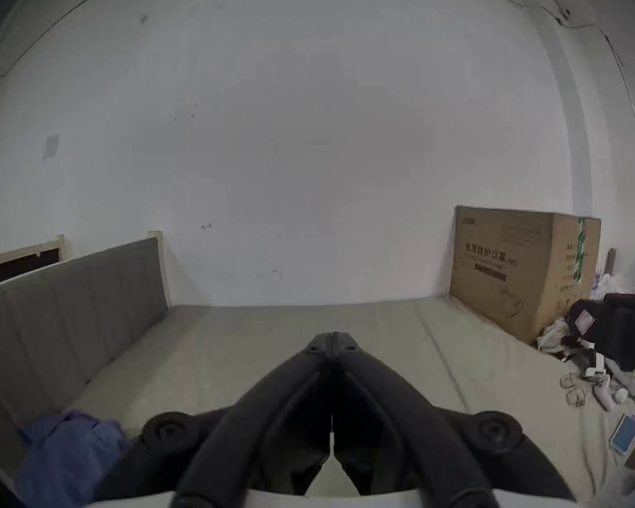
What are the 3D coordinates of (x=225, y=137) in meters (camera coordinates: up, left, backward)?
(0.522, 0.427, -0.932)

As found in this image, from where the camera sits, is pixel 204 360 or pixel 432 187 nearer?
pixel 204 360

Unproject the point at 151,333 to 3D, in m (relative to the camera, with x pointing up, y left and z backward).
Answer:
(-0.330, 0.671, -0.768)

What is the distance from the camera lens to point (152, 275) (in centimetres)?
90.3

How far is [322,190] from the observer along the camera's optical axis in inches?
39.93

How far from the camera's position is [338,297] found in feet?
3.680

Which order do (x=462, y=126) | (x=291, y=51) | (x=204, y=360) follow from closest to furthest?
(x=204, y=360), (x=291, y=51), (x=462, y=126)

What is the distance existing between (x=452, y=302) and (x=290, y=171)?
1014 mm

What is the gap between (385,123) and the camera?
0.962m

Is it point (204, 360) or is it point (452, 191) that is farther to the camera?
point (452, 191)

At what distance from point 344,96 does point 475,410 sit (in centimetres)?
126.3

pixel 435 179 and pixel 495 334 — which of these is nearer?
pixel 495 334

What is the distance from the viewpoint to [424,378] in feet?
1.838

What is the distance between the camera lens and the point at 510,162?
3.387ft

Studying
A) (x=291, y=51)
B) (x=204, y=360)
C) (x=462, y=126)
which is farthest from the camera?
(x=462, y=126)

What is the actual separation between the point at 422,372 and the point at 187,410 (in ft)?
2.093

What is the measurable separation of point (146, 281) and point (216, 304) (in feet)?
1.191

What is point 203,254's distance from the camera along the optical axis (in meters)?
1.037

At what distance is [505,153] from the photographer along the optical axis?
1019 mm

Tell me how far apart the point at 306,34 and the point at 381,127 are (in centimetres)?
64.2

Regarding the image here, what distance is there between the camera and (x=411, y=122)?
0.966 metres

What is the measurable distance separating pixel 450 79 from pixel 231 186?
1305 millimetres

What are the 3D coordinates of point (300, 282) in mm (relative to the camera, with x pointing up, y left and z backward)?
(-135, 80, -1096)
